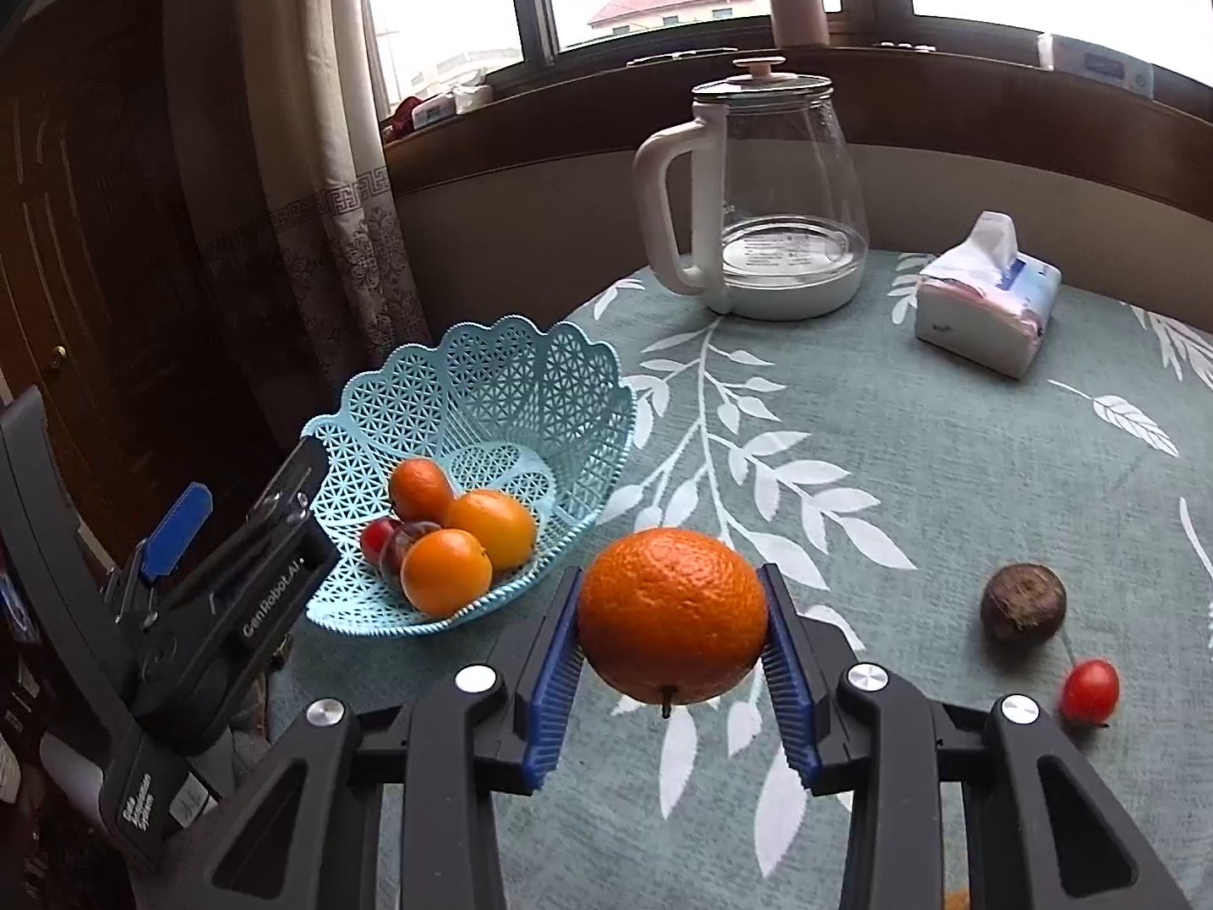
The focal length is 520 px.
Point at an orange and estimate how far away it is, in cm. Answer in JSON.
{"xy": [673, 616], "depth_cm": 9.1}
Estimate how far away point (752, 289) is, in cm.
39.2
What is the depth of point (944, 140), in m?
0.430
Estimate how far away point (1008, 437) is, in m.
0.259
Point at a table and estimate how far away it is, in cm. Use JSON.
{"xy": [931, 481], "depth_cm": 24.9}
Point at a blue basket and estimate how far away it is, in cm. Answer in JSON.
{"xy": [525, 371], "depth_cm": 31.8}
